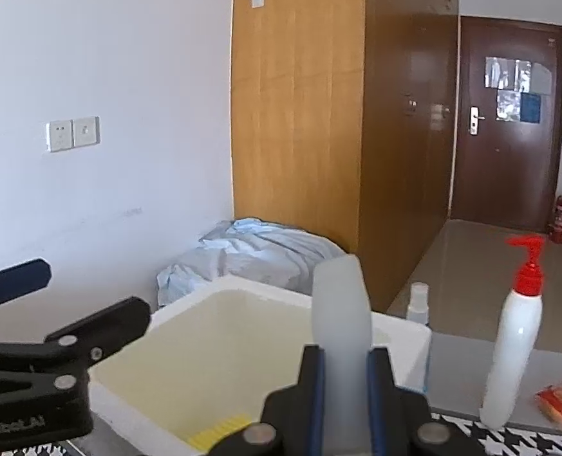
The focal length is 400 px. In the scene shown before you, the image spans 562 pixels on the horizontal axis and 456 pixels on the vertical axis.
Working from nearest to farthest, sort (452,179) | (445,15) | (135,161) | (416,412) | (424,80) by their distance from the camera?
(416,412), (135,161), (424,80), (445,15), (452,179)

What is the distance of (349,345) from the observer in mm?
122

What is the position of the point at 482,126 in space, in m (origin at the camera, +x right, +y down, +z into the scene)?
(1.847, -0.992, 3.269)

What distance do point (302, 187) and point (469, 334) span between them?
111.6 cm

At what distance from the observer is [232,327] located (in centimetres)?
31.2

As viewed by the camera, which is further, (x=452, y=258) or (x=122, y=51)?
(x=452, y=258)

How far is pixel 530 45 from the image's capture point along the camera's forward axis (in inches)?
110.77

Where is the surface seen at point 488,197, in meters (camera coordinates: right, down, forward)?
(1.969, -0.324, 3.396)

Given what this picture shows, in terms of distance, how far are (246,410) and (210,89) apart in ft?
4.612

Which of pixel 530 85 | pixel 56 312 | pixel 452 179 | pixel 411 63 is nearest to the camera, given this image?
pixel 56 312

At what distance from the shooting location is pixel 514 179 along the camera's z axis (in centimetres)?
322.1

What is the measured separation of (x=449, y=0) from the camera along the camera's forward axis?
2584 mm

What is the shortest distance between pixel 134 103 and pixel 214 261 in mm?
625

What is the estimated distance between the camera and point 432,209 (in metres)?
2.883

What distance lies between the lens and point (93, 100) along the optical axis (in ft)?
3.531

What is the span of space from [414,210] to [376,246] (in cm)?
71.3

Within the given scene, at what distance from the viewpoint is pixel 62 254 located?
3.500ft

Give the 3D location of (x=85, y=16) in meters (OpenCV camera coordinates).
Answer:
(-0.617, -0.642, 0.970)

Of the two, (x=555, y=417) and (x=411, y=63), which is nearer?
(x=555, y=417)

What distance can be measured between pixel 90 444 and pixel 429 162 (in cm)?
263.2

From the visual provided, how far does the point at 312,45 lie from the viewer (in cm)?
137.2

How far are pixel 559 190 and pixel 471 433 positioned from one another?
3.638 metres

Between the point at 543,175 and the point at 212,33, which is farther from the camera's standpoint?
the point at 543,175
